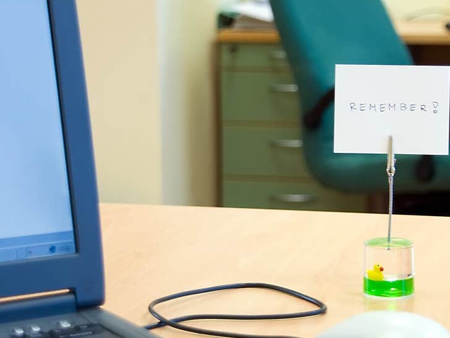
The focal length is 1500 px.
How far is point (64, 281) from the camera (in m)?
1.00
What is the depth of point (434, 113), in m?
1.16
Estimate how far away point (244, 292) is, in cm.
113.5
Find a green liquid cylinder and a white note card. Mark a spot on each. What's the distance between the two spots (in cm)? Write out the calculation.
Green liquid cylinder: pixel (389, 286), depth ≈ 113.4 cm
White note card: pixel (392, 109), depth ≈ 116.4 cm
Offset across the image ≈ 13.5 cm
Depth offset = 116.4 - 113.4 = 3.0 cm
Distance = √(offset across the image² + depth offset²) = √(13.5² + 3.0²) = 13.8 cm
